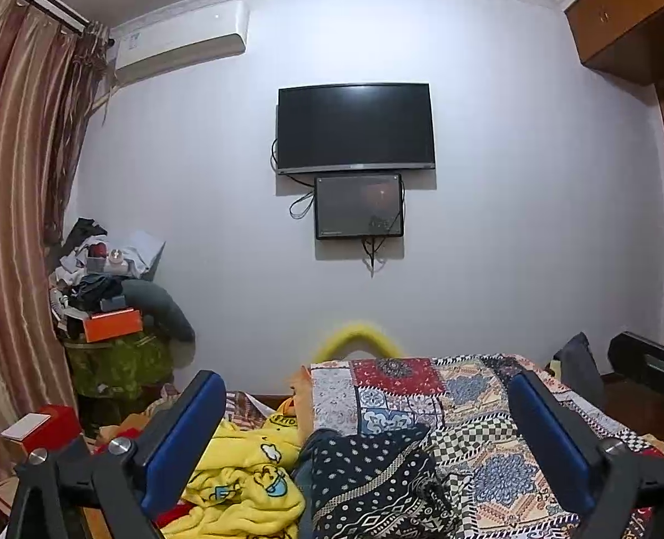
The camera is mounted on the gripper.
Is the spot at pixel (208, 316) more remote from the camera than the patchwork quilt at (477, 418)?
Yes.
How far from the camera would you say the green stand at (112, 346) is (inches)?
Approximately 47.3 inches.
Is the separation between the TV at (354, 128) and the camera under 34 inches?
No.
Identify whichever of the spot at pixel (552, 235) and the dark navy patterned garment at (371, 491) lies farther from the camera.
The spot at pixel (552, 235) is further away.
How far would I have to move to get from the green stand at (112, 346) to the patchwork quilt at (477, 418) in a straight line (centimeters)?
Close to 138.1 centimeters.
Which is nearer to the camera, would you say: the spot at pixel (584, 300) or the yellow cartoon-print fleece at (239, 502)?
Going with the yellow cartoon-print fleece at (239, 502).
